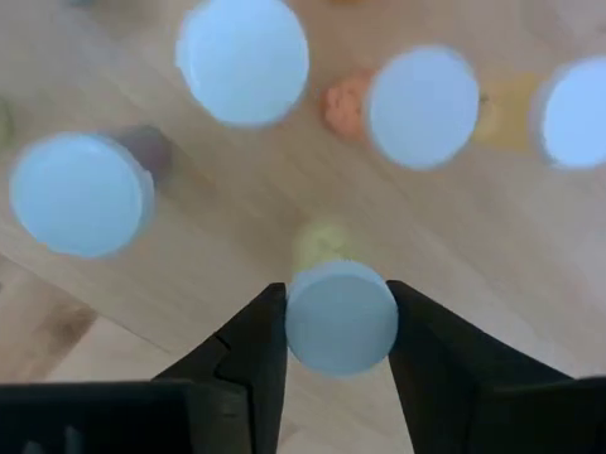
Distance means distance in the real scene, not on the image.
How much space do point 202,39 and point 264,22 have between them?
1.3cm

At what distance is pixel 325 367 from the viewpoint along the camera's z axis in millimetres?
91

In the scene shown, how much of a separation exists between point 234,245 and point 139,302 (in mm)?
43

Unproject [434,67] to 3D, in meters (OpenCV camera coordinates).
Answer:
(0.028, -0.034, 0.089)

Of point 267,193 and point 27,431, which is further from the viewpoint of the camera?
point 267,193

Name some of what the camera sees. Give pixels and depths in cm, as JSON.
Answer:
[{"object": "white cap", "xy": [338, 314], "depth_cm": 8.9}]

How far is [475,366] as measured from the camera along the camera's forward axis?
0.063 metres

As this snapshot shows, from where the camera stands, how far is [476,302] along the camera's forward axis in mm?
184

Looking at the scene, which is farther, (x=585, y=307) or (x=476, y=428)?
(x=585, y=307)

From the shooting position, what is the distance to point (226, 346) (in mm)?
69

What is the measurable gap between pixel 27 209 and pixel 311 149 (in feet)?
0.306

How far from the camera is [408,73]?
0.290ft

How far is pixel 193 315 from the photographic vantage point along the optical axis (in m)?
0.161

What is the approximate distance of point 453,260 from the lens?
0.175 metres

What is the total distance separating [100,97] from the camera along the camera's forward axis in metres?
0.133

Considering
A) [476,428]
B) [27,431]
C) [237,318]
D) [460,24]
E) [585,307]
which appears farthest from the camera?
[585,307]

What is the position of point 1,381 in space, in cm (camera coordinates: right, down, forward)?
(-15.3, 7.9, 20.2)
